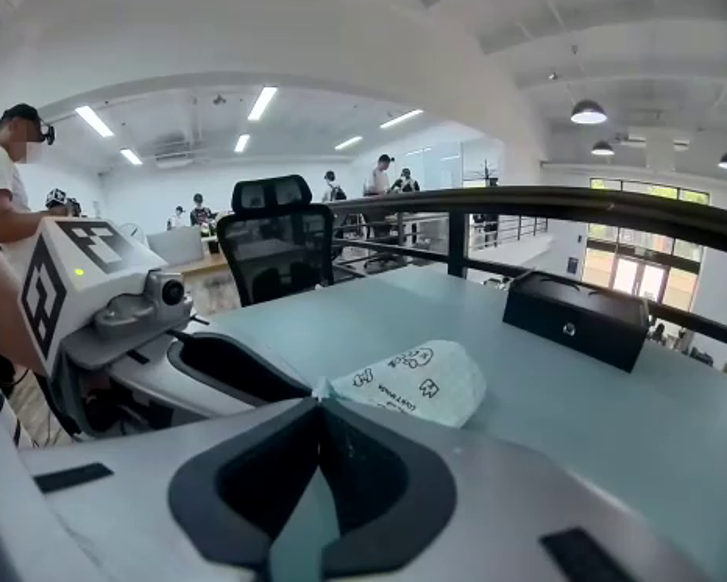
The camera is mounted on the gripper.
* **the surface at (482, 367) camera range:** 13 inches
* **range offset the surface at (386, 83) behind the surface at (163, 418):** 82 inches
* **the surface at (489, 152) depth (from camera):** 169 inches
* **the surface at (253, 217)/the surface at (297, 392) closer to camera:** The surface at (297, 392)
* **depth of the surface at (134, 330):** 4 inches
